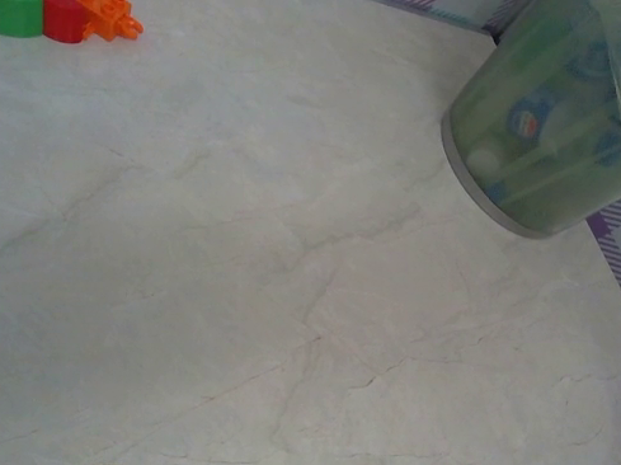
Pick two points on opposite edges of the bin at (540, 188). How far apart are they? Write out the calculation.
Actual span ≈ 23.0 cm
Opposite edges: (508, 27), (558, 232)
Span in pixels = √((558 − 508)² + (232 − 27)²) = 211 px
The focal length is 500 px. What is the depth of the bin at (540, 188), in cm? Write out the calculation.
Depth = focal length × actual span ÷ span in pixels = 500 × 23.0 ÷ 211 = 54.5 cm
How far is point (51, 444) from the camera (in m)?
0.27
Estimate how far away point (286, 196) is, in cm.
42.8
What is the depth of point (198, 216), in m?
0.38
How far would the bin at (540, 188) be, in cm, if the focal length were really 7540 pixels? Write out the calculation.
Depth = focal length × actual span ÷ span in pixels = 7540 × 23.0 ÷ 211 = 821.9 cm
